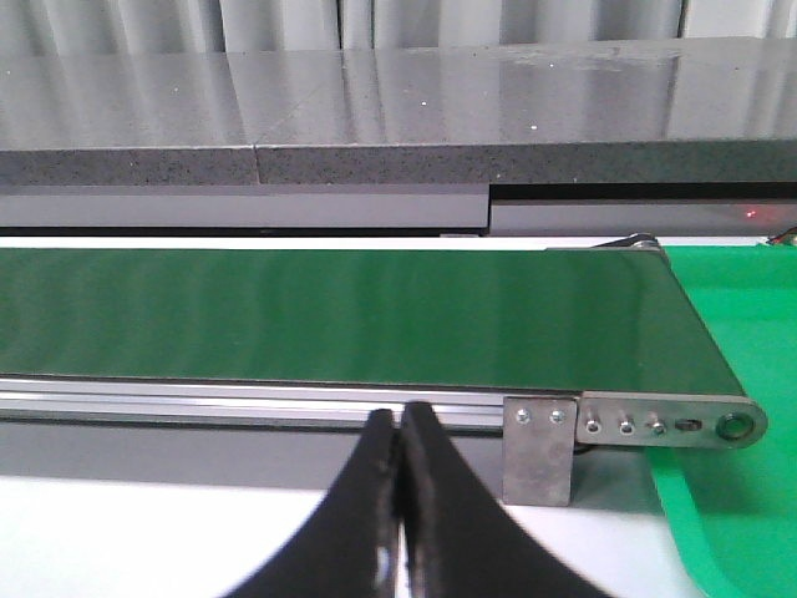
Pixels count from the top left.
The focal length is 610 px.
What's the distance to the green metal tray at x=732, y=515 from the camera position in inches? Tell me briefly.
Maybe 11.9 inches.
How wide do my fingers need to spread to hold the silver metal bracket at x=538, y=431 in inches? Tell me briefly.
The silver metal bracket at x=538, y=431: about 1.3 inches.
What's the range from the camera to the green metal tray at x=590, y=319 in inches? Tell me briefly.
Close to 13.4 inches.
